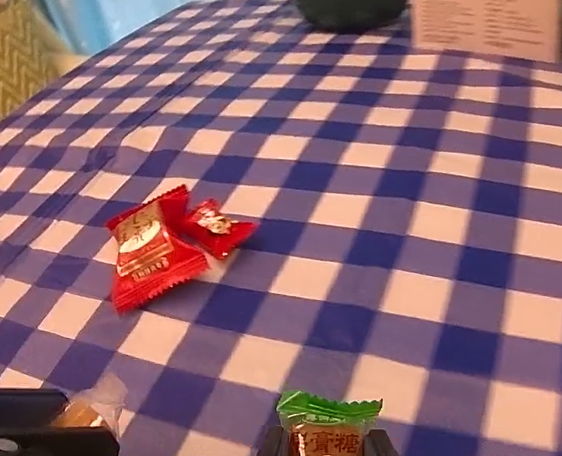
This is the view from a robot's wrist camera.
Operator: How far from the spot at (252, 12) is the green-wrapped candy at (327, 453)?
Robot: 62.8 cm
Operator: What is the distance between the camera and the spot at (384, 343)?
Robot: 24.2 cm
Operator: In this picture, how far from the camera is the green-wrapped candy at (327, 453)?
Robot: 12.9 cm
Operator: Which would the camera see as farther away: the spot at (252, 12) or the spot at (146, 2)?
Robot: The spot at (146, 2)
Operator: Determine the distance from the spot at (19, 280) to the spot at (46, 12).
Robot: 127.9 cm
